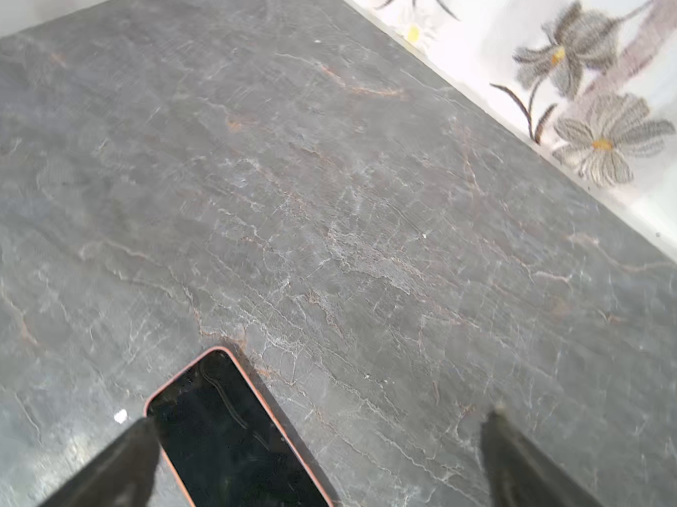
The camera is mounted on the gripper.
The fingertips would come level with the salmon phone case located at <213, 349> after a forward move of 0.149 m.
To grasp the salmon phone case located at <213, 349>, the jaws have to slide left.
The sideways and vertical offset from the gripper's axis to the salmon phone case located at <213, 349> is 0.081 m left and 0.107 m down.
